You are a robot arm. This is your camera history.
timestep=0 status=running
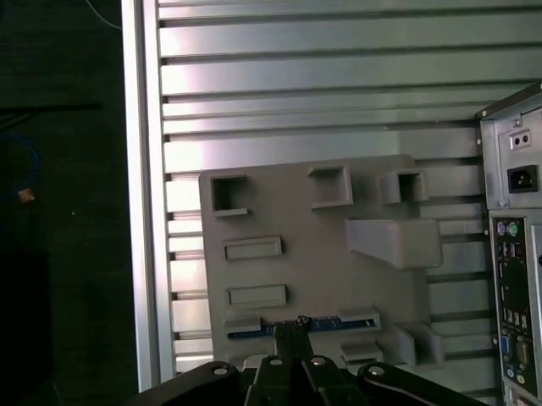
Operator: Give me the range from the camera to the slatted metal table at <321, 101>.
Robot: Roughly 34.0 centimetres
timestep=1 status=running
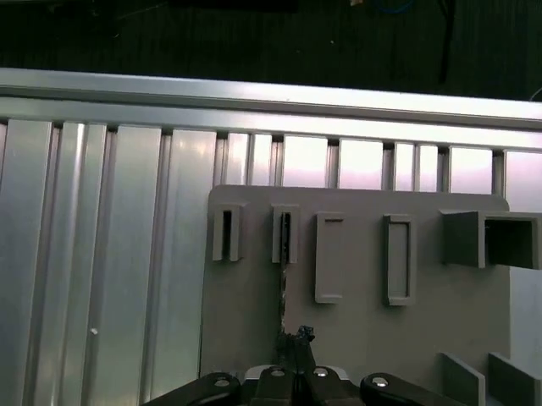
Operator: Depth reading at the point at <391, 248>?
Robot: Roughly 21.8 centimetres
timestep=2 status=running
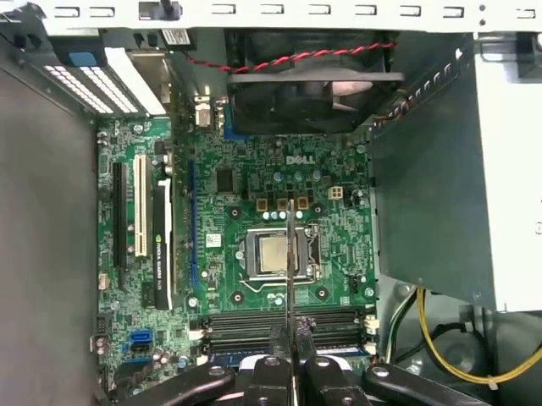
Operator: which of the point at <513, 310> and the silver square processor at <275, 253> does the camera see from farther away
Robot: The silver square processor at <275, 253>
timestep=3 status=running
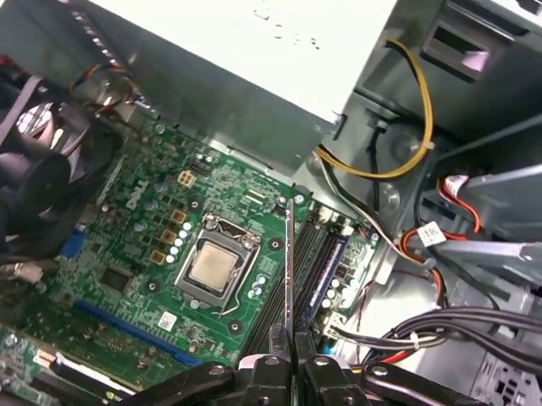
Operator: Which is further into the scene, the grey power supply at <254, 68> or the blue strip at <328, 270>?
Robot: The blue strip
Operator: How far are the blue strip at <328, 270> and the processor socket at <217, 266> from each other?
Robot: Roughly 8.9 centimetres
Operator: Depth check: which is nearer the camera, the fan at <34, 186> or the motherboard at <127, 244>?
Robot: The fan
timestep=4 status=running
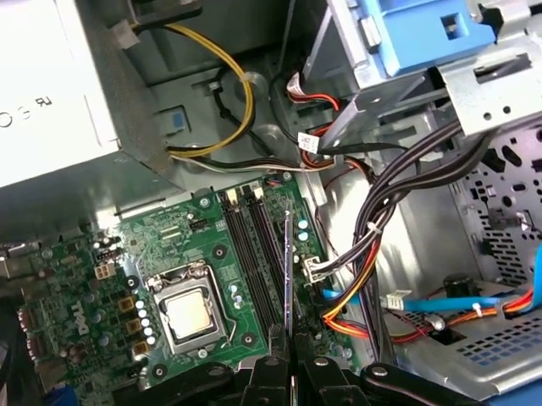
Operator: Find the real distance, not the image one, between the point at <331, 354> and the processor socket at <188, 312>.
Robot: Roughly 12.3 centimetres
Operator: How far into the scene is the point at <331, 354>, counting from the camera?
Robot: Roughly 27.7 centimetres
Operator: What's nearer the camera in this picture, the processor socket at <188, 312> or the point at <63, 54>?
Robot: The point at <63, 54>
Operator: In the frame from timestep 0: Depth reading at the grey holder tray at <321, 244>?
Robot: Roughly 32.9 centimetres
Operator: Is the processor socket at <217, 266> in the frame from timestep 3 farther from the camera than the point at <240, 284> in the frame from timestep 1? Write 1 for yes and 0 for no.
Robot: 1
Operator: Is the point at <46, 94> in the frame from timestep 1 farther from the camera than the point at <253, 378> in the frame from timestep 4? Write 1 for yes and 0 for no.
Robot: 1
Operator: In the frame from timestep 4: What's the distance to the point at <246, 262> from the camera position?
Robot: Roughly 27.5 centimetres
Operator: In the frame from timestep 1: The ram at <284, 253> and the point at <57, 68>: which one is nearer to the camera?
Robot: The ram at <284, 253>
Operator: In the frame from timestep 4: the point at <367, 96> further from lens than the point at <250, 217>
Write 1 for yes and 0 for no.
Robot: 0
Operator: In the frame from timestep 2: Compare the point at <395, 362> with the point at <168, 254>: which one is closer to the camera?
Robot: The point at <168, 254>
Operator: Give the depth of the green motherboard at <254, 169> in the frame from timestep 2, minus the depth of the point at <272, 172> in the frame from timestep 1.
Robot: 6.7 centimetres
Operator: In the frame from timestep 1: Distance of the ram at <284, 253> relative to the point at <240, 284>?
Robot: Roughly 4.2 centimetres
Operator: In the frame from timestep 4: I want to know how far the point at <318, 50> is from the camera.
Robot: Roughly 19.7 centimetres
